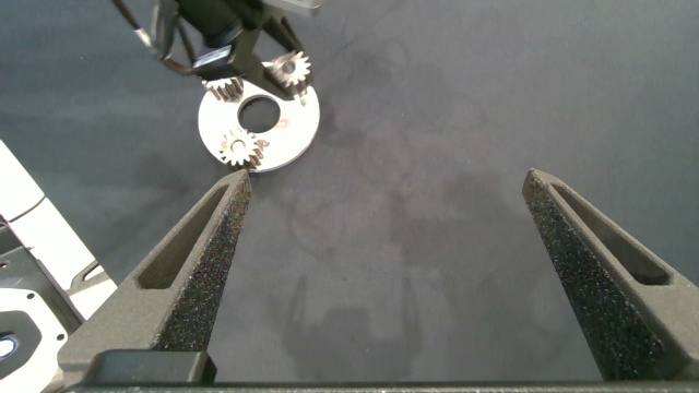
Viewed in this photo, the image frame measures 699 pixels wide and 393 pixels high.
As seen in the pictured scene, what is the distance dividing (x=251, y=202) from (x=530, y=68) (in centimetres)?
36.7

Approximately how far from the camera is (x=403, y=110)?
1.357 feet

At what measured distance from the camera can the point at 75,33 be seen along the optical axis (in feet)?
1.47

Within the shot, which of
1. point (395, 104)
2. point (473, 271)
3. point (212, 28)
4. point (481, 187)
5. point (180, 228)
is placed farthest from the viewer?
point (395, 104)

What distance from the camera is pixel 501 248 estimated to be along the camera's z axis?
1.212 feet

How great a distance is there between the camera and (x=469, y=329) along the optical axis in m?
0.35

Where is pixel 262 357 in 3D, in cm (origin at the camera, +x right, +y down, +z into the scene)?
(-8.9, 15.5, 34.1)

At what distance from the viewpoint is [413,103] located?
0.42m

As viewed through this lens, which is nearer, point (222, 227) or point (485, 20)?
point (222, 227)

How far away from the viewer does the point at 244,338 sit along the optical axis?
1.135 ft

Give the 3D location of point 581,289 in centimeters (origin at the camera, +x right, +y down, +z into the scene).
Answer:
(5.9, 2.4, 9.1)

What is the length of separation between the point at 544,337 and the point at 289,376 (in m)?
0.25

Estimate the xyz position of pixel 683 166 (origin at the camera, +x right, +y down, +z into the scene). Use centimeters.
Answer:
(36.7, -3.4, 39.4)

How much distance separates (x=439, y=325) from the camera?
349 mm

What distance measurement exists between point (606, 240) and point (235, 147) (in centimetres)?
36.0

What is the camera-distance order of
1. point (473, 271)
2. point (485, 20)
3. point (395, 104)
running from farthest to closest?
1. point (485, 20)
2. point (395, 104)
3. point (473, 271)

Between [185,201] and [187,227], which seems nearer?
[187,227]

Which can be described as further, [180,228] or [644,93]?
[644,93]

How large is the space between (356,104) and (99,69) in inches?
12.62

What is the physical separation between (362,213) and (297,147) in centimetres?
10.2

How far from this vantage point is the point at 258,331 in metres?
0.35

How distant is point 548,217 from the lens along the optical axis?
4.27 inches

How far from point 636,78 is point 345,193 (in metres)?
0.38
